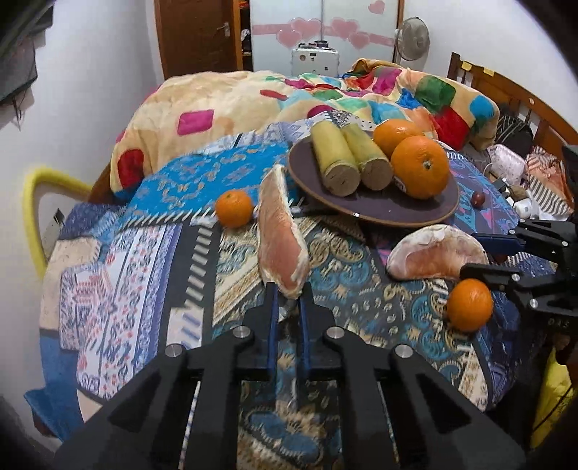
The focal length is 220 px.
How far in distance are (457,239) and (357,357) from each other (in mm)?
142

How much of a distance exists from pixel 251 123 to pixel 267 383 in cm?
47.8

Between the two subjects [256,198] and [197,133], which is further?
[197,133]

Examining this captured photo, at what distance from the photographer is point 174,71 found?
1744 mm

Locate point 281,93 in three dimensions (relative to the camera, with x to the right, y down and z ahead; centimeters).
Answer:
(-2.5, -42.7, 58.5)

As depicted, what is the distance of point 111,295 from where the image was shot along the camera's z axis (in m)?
0.137

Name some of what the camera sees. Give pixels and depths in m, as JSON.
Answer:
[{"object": "dark plate", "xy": [394, 212], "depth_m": 0.182}, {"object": "pomelo wedge", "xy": [280, 231], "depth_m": 0.131}, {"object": "colourful blanket", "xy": [253, 98], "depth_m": 0.484}]

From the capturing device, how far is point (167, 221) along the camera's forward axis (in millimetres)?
195

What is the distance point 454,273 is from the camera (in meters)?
0.137

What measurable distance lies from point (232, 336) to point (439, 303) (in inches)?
5.60

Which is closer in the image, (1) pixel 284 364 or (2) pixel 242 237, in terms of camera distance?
(1) pixel 284 364

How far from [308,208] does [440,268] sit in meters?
0.124

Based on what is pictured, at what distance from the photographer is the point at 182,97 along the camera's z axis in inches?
19.28

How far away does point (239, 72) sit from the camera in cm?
73.8

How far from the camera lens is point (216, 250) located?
170 mm

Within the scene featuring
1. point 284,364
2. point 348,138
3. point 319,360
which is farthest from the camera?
point 348,138

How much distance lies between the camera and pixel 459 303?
0.352 feet

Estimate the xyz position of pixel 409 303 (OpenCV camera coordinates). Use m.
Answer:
(0.082, 0.049, 0.132)
